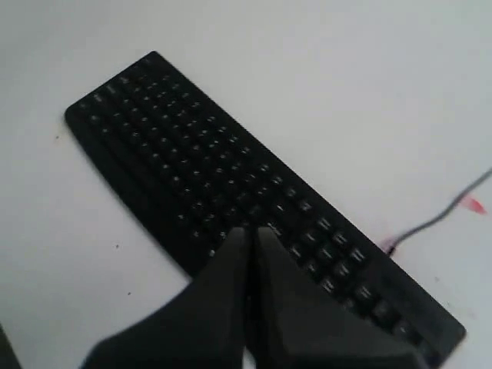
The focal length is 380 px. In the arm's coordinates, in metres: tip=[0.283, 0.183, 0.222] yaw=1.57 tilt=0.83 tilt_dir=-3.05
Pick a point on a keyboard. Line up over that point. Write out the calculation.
Keyboard: at (185, 167)
Where the gripper would land: (266, 331)
Error right in the picture ≈ -0.081 m
Error up in the picture ≈ 0.154 m
Picture right, in the arm's axes = (cos(yaw), sin(yaw)) = (cos(1.57), sin(1.57)) = (0.001, 1.000)
Picture up, in the arm's axes = (-sin(yaw), cos(yaw)) = (-1.000, 0.001)
Move = error right × picture right + error up × picture up = -0.081 × (0.001, 1.000) + 0.154 × (-1.000, 0.001) = (-0.154, -0.081) m
Target = tip + move = (0.283, 0.183) + (-0.154, -0.081) = (0.129, 0.102) m
Length of the move = √((-0.154)² + (-0.081)²) = 0.174 m
Lined up before the move (within 0.02 m)? 0.174 ≥ 0.02, so no
